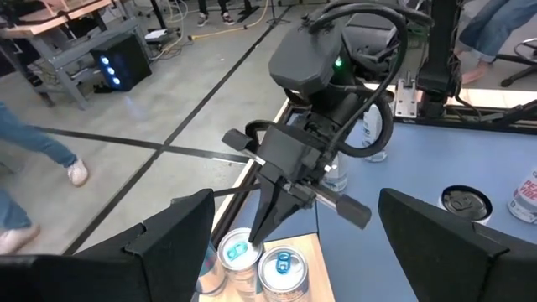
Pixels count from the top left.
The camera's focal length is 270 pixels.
<question>If the image is rotated 180 degrees, which side of the neighbour can near <463, 200> does the canned beverage near <282, 262> end up on: right or left?</question>
<answer>Right</answer>
<question>From the camera's perspective, if the gripper moves sideways to knock the neighbour can near <463, 200> aside, is the gripper side closest to the neighbour can near <463, 200> its right or left?</question>
<answer>Right</answer>
<question>In image coordinates where y increases downward, which object has the bigger y value: the neighbour can near <463, 200> or the canned beverage near <282, 262>?</question>
<answer>The canned beverage</answer>
